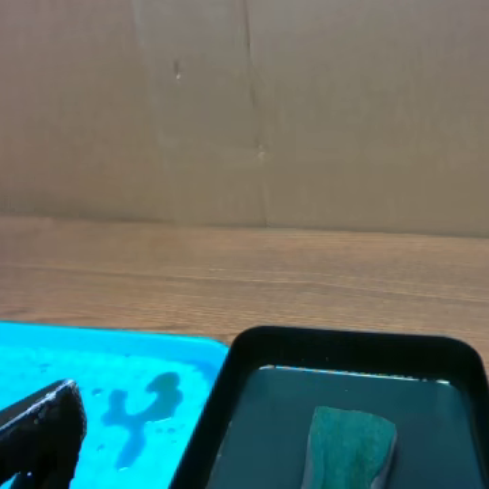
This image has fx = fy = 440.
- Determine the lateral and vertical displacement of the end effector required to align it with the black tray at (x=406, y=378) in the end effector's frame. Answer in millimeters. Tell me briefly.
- You'd move 90 mm to the right and 173 mm down.
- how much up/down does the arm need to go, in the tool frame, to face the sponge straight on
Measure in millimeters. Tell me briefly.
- That's 173 mm down, gripper frame.
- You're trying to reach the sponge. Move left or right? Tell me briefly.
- Going by the photo, right.
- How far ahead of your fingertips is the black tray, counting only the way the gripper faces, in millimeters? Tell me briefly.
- Looks like 204 mm.
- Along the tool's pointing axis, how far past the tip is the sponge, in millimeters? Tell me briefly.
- Roughly 147 mm ahead of the tips.
